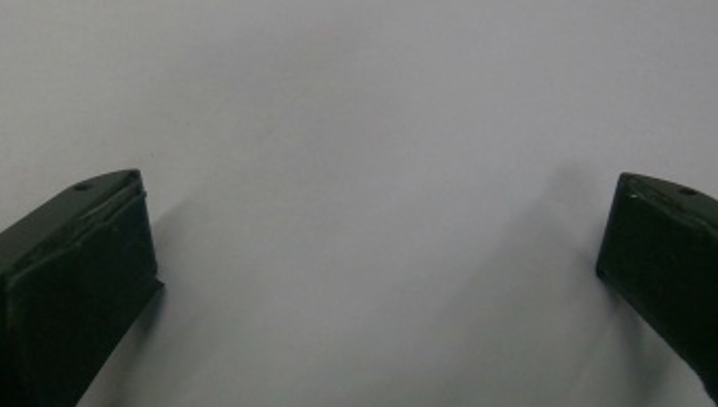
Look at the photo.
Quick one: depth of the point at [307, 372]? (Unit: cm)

About 9.8 cm

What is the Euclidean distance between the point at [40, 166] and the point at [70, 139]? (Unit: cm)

About 1.0 cm

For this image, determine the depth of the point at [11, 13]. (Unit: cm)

About 12.7 cm

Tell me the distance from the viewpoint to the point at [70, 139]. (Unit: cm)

About 11.3 cm

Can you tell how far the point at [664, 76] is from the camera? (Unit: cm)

About 13.4 cm

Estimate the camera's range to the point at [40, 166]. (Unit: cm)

About 11.0 cm

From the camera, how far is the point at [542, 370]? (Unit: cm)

About 10.2 cm

